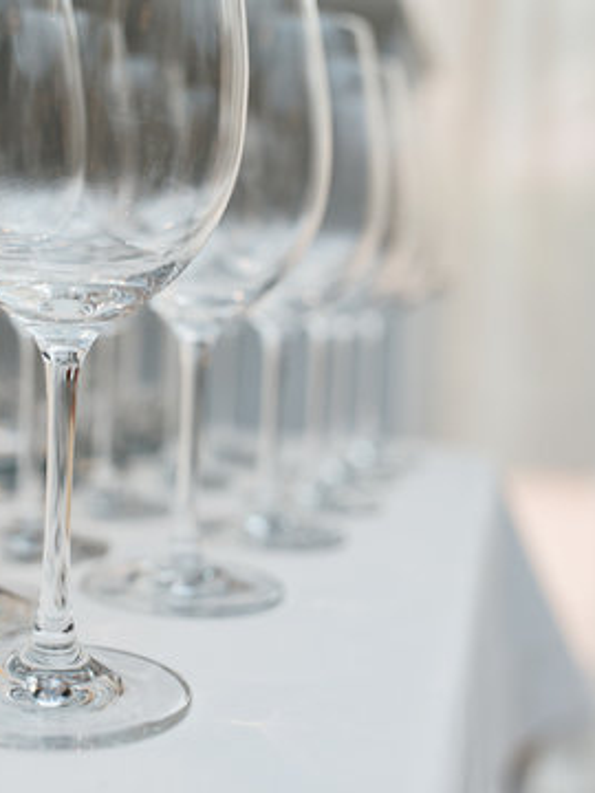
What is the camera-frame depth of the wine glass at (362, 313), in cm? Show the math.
Opposite edges: (384, 66), (348, 512)
Real size parallel to the image plane: about 38.5 cm
Size in the image = sqrt((384 - 348)^2 + (512 - 66)^2) = 447 px
Focal length: about 1140 px
Depth = focal length * real size / size in the image = 1140 * 38.5 / 447 = 98.2 cm
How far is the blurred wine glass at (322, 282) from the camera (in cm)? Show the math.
Opposite edges: (332, 13), (305, 548)
Real size parallel to the image plane: about 33.4 cm
Size in the image = sqrt((332 - 305)^2 + (548 - 13)^2) = 536 px
Depth = focal length * real size / size in the image = 1140 * 33.4 / 536 = 71.0 cm
